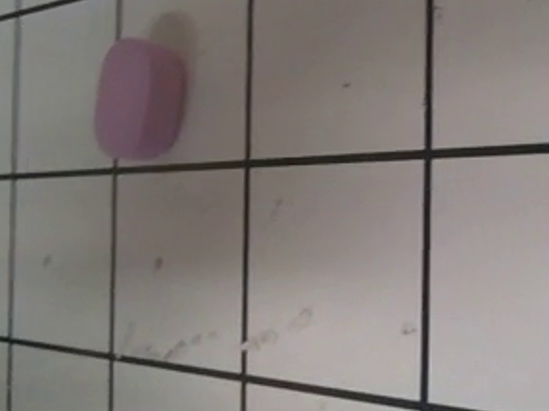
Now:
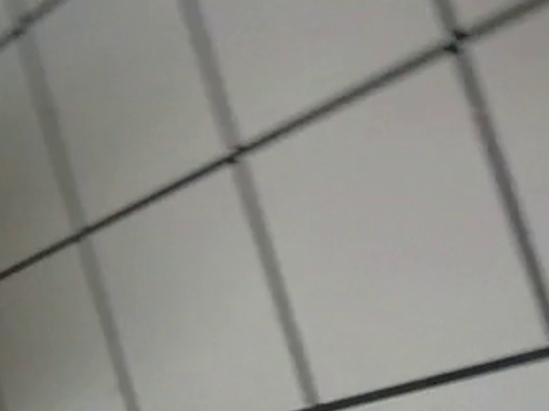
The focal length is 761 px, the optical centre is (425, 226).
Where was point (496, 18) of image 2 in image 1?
out of view
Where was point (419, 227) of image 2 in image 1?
out of view
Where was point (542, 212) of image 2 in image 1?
out of view
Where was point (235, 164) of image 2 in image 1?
out of view
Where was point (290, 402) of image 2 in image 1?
out of view
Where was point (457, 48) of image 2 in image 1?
out of view
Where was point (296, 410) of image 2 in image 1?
out of view
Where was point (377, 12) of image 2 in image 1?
out of view
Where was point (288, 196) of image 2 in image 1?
out of view
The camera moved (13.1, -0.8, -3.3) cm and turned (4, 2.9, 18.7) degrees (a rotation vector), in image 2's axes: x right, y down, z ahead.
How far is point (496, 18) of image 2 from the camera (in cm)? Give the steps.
In image 1: out of view, so can't triangulate
Estimated depth ≈ 23.0 cm
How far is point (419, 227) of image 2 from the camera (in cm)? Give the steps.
In image 1: out of view, so can't triangulate
Estimated depth ≈ 25.0 cm
